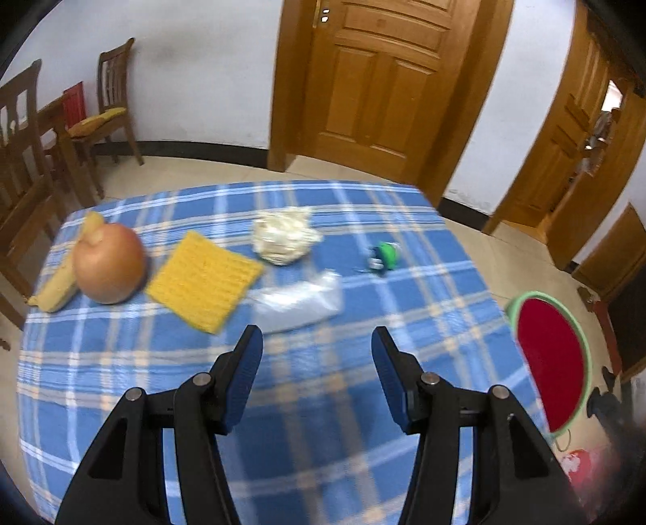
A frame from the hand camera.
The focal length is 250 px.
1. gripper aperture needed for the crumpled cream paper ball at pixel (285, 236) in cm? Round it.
6cm
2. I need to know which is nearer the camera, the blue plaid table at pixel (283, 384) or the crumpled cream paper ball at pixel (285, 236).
the blue plaid table
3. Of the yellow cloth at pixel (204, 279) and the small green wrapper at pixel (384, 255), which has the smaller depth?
the yellow cloth
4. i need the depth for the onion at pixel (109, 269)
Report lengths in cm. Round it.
14cm
